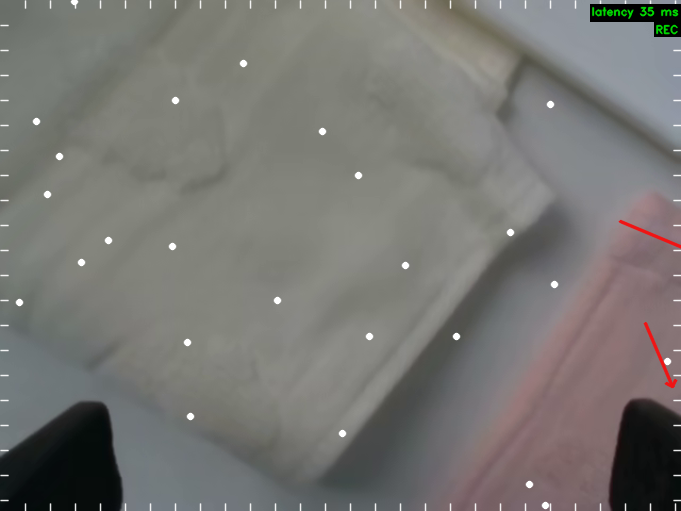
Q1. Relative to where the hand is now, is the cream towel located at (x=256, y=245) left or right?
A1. Left

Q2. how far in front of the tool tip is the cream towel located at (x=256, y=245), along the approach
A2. 6.3 cm

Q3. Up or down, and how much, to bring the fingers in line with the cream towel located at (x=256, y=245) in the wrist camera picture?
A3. Up 1.0 cm

